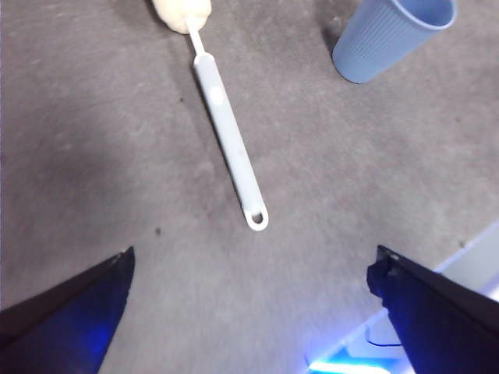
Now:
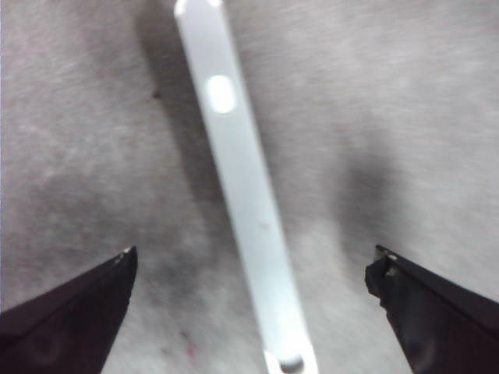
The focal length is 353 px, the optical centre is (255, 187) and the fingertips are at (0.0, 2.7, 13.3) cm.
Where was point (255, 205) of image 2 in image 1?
[235, 142]
